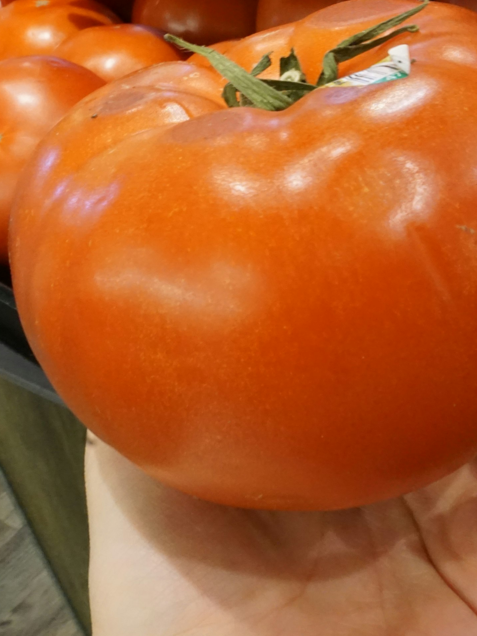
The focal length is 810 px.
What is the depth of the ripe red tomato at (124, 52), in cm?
34.5
